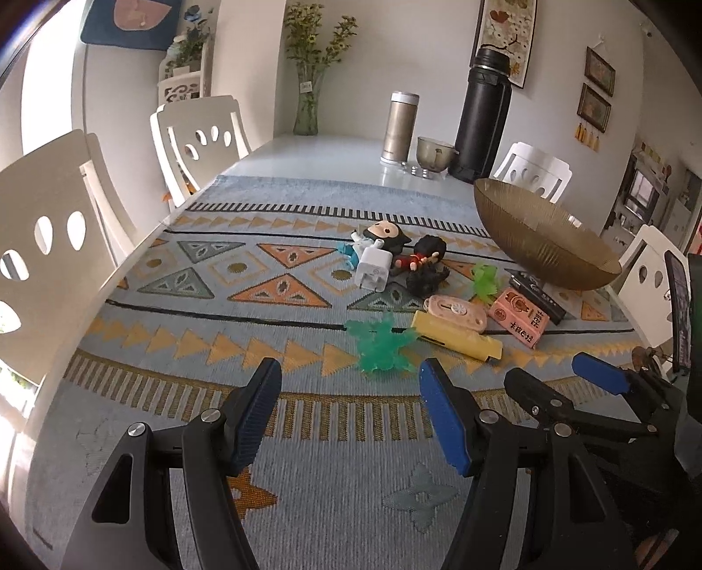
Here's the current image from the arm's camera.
Input: Quick one: the surface at <331, 483> or the surface at <122, 239>, which is farther out from the camera?
Output: The surface at <122, 239> is the farther one.
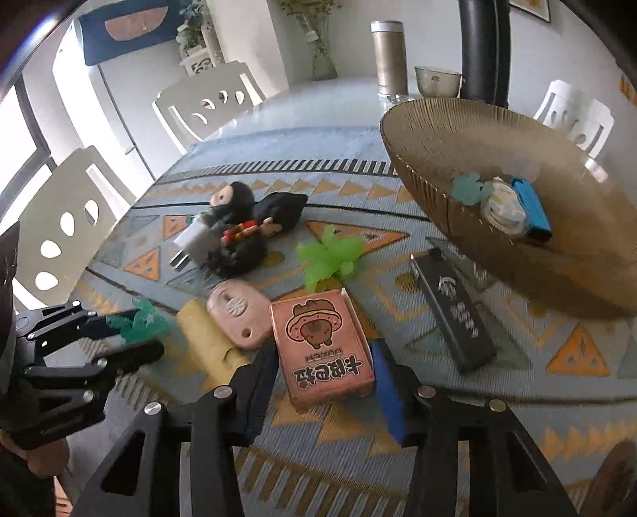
Input: Quick one: the surface at <403, 329> or the surface at <351, 165>, which is farther out from the camera?
Output: The surface at <351, 165> is the farther one.
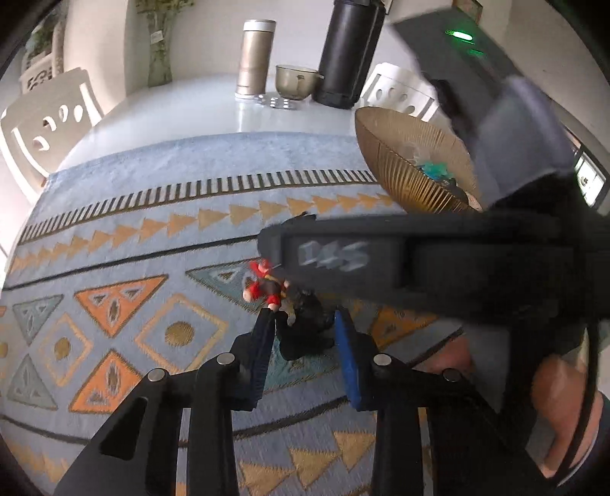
Input: Quick one: the surface at <433, 153> or the surface at <207, 72>, which is farther out from the camera?
Output: The surface at <207, 72> is the farther one.
